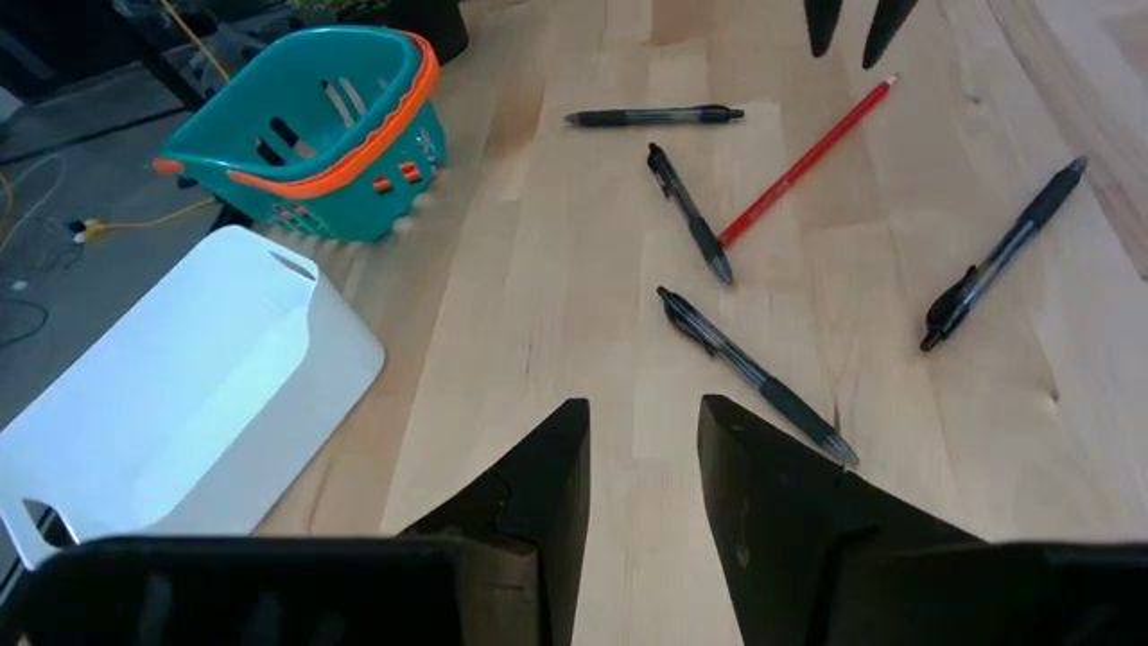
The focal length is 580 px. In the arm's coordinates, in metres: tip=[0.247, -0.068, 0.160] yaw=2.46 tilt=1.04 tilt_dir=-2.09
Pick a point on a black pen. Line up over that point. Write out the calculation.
Black pen: pixel (675, 191)
Spot straight below the gripper: (716, 624)
Offset right in the image ≈ 0.013 m (measured in the arm's xy plane; from this camera angle, the point appears left of the landing spot)
Offset up in the image ≈ 0.255 m
Image right, in the arm's axes = (cos(yaw), sin(yaw)) = (cos(2.46), sin(2.46)) = (-0.777, 0.630)
Image up, in the arm's axes = (-sin(yaw), cos(yaw)) = (-0.630, -0.777)
Move = offset right × image right + offset up × image up = 0.013 × (-0.777, 0.630) + 0.255 × (-0.630, -0.777) = (-0.171, -0.190) m
New position = tip + move = (0.247, -0.068) + (-0.171, -0.190) = (0.076, -0.258) m
Length of the move = √((-0.171)² + (-0.190)²) = 0.256 m
Already lined up (within 0.02 m)? 0.256 ≥ 0.02, so no
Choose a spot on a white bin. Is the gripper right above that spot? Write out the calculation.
White bin: pixel (162, 445)
Spot straight below the gripper: (716, 624)
Offset right in the image ≈ -0.367 m
Offset up in the image ≈ 0.137 m
Image right, in the arm's axes = (cos(yaw), sin(yaw)) = (cos(2.46), sin(2.46)) = (-0.777, 0.630)
Image up, in the arm's axes = (-sin(yaw), cos(yaw)) = (-0.630, -0.777)
Move = offset right × image right + offset up × image up = -0.367 × (-0.777, 0.630) + 0.137 × (-0.630, -0.777) = (0.199, -0.338) m
New position = tip + move = (0.247, -0.068) + (0.199, -0.338) = (0.446, -0.406) m
Length of the move = √(0.199² + (-0.338)²) = 0.392 m
Lined up (within 0.02 m)? 0.392 ≥ 0.02, so no
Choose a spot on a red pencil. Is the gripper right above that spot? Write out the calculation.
Red pencil: pixel (834, 135)
Spot straight below the gripper: (716, 624)
Offset right in the image ≈ 0.116 m
Offset up in the image ≈ 0.271 m
Image right, in the arm's axes = (cos(yaw), sin(yaw)) = (cos(2.46), sin(2.46)) = (-0.777, 0.630)
Image up, in the arm's axes = (-sin(yaw), cos(yaw)) = (-0.630, -0.777)
Move = offset right × image right + offset up × image up = 0.116 × (-0.777, 0.630) + 0.271 × (-0.630, -0.777) = (-0.261, -0.137) m
New position = tip + move = (0.247, -0.068) + (-0.261, -0.137) = (-0.014, -0.205) m
Length of the move = √((-0.261)² + (-0.137)²) = 0.295 m
Lined up (within 0.02 m)? 0.295 ≥ 0.02, so no
